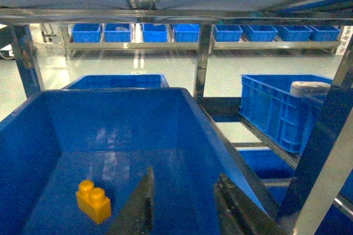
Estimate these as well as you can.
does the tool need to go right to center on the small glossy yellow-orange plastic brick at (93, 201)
No
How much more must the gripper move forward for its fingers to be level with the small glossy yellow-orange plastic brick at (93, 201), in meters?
About 0.227 m.
